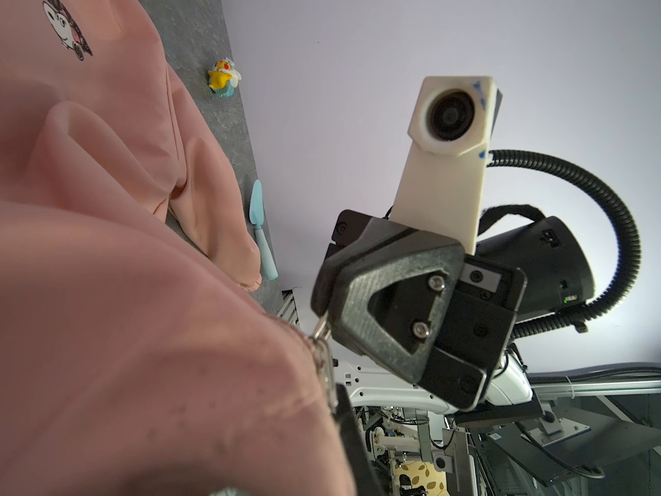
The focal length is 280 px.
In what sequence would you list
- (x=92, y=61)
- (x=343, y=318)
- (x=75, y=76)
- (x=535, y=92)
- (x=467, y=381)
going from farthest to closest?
1. (x=535, y=92)
2. (x=92, y=61)
3. (x=75, y=76)
4. (x=467, y=381)
5. (x=343, y=318)

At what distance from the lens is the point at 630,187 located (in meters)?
0.618

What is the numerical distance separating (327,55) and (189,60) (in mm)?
322

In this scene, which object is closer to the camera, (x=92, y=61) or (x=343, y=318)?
(x=343, y=318)

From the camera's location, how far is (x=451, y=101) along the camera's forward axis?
0.142 metres

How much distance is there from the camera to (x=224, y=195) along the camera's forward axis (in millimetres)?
340

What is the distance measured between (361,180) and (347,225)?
0.539 m

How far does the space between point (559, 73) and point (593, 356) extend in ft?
1.969

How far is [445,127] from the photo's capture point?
0.144 meters

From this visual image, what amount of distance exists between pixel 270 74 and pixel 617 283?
69.6 centimetres

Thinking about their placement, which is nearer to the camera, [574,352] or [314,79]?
[314,79]

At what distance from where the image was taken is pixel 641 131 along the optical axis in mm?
595

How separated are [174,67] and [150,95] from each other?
0.179m

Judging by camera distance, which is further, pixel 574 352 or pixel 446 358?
pixel 574 352

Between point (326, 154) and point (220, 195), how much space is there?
1.277 feet

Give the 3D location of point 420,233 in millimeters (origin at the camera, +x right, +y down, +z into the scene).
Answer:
(42, -7, 134)

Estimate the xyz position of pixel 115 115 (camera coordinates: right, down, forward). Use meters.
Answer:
(-0.193, -0.111, 0.236)

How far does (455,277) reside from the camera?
0.132 meters

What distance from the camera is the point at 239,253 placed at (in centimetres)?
38.2

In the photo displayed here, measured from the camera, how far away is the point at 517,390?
389 mm

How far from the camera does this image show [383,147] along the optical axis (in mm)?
657

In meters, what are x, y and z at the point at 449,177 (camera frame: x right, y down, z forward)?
(0.060, -0.034, 0.146)

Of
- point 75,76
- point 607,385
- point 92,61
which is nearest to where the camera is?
point 75,76
